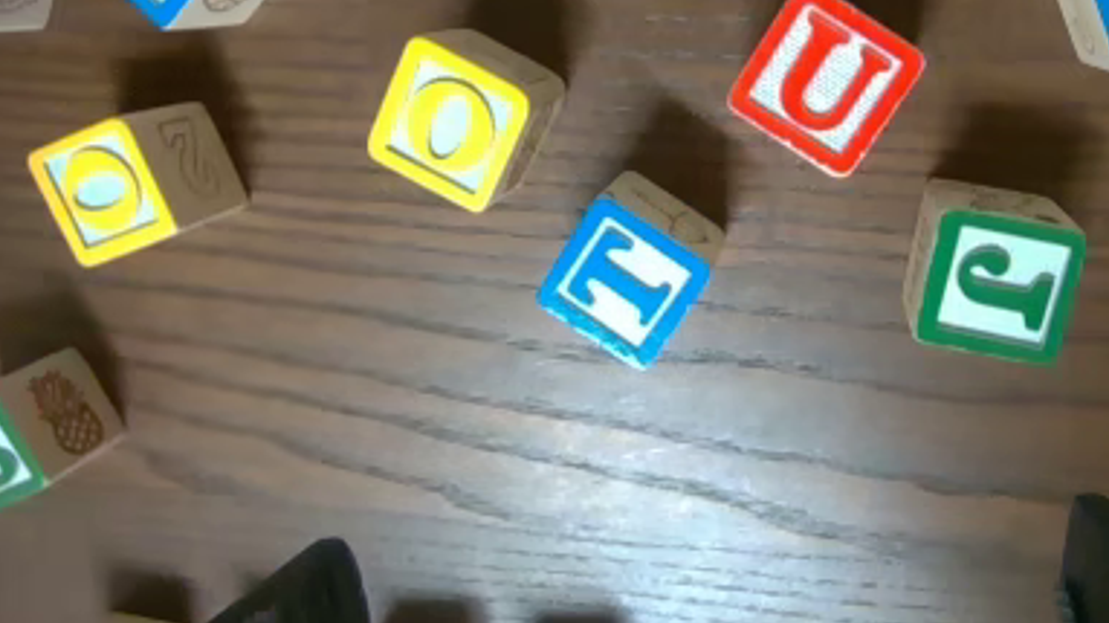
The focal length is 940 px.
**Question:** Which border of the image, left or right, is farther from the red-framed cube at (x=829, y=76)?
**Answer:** left

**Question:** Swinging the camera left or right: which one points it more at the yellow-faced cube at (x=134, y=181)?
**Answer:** left

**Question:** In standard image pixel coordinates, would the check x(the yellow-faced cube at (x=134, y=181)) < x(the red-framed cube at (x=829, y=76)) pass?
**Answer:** yes

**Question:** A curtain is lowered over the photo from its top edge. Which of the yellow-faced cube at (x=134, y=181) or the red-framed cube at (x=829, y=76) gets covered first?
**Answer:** the red-framed cube

